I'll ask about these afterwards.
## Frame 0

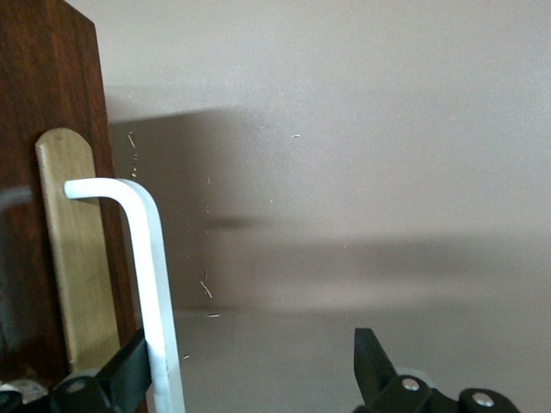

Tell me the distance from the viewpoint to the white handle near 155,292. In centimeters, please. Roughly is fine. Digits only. 13
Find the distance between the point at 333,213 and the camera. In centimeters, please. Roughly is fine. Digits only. 27
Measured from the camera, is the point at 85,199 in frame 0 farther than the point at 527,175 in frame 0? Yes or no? no
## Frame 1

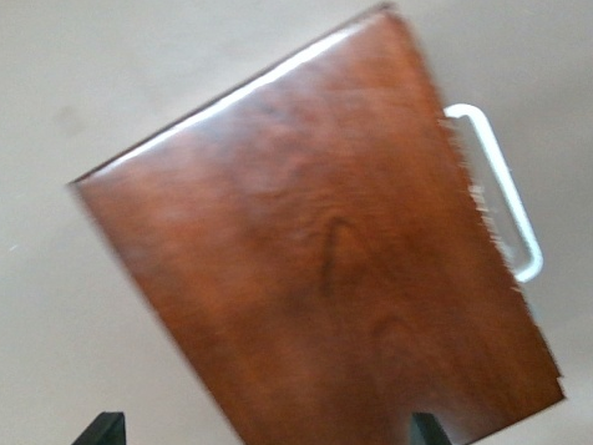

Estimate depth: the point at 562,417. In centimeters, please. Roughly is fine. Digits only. 63
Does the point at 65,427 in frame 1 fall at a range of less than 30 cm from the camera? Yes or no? no
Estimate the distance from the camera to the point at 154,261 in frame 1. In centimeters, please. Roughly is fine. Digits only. 36
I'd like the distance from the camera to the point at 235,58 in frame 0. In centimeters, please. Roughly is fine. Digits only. 26
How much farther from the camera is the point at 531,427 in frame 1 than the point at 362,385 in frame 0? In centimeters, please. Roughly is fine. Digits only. 50
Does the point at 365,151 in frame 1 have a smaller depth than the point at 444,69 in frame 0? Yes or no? no
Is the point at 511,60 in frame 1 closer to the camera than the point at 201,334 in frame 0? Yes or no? no
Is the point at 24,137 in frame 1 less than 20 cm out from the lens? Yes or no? no
